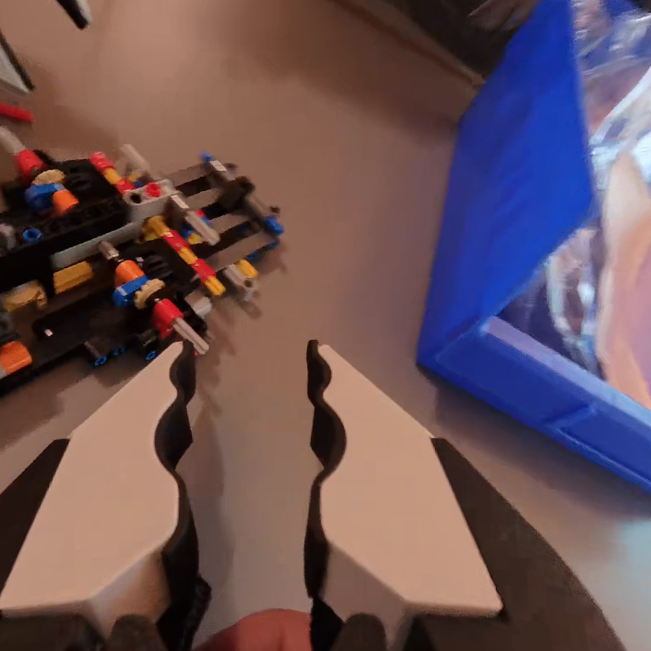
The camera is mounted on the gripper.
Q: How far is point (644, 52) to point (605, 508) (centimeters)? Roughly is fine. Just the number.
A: 26
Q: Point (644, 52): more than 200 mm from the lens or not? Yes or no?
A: yes
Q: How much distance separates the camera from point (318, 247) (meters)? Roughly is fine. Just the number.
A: 0.25
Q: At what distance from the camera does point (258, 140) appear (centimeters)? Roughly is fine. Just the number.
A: 27
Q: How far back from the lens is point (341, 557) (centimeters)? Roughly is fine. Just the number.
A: 7
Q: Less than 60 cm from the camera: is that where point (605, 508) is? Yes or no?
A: yes
